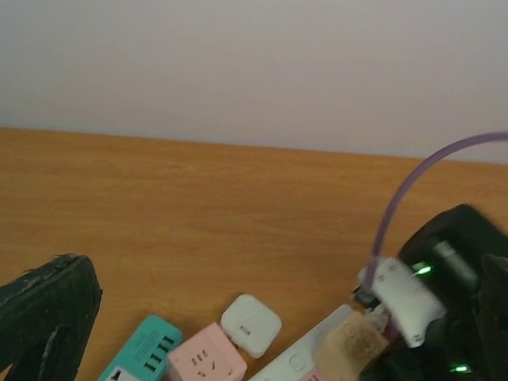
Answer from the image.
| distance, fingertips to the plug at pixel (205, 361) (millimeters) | 365 |
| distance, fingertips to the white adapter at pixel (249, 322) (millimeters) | 429 |
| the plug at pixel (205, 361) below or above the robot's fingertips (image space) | below |
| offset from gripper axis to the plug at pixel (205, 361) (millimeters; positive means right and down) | -79, 303 |
